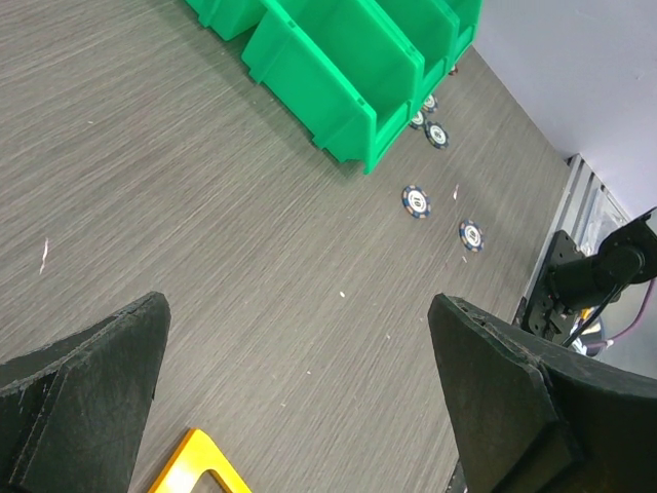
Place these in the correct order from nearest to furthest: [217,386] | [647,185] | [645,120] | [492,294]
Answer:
[217,386]
[492,294]
[645,120]
[647,185]

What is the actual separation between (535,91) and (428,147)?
307 mm

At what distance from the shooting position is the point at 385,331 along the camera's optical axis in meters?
0.427

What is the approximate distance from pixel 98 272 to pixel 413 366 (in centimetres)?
29.1

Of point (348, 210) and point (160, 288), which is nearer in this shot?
point (160, 288)

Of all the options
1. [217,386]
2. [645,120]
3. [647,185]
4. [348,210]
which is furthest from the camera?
[647,185]

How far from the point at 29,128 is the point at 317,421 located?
311mm

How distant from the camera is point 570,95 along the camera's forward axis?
0.734 m

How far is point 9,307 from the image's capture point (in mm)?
271

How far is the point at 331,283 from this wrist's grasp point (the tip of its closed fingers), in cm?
26.2

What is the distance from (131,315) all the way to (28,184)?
0.819 feet

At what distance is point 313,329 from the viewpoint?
1.264 ft

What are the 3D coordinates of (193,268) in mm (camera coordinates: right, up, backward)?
(-106, -17, -345)

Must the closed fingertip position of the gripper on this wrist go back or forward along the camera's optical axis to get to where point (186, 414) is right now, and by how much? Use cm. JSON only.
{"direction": "forward", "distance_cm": 15.8}

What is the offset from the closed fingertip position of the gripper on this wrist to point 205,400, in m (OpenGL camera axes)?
(-0.081, -0.092, -0.168)

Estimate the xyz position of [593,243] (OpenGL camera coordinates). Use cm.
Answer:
(41.6, 0.4, -70.6)

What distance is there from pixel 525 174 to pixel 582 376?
2.145ft

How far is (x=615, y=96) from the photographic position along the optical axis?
705 millimetres

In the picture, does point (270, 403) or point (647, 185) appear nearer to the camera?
point (270, 403)

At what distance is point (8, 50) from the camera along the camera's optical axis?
322 mm

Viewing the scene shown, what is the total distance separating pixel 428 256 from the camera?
0.494m

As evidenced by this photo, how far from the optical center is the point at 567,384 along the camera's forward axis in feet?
0.246

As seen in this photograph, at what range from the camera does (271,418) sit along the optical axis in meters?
0.338

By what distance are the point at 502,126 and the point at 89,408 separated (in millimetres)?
702

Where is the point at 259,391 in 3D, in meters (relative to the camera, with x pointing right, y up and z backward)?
(-0.054, -0.112, -0.340)

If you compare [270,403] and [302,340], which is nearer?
[270,403]

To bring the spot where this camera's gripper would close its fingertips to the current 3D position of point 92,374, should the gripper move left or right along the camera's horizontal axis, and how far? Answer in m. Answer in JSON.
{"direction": "left", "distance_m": 0.042}
